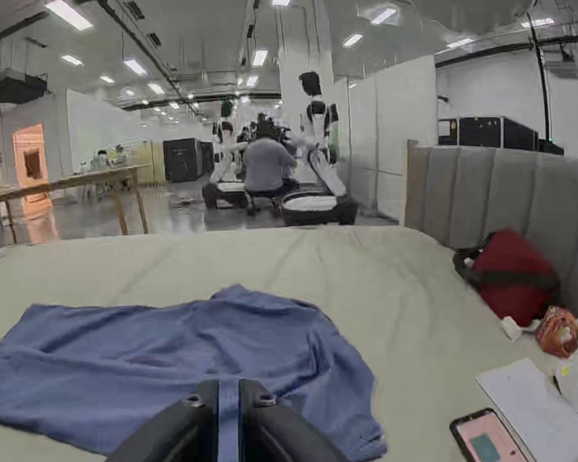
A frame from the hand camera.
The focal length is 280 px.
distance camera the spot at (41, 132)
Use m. Approximately 4.859 meters.
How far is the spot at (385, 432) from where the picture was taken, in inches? Estimated at 10.3 inches.
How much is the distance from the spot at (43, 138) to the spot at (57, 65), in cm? I'd say 257.5 centimeters.
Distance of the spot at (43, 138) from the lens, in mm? About 4905 millimeters.
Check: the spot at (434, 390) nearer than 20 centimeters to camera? no
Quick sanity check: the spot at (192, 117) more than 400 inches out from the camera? no
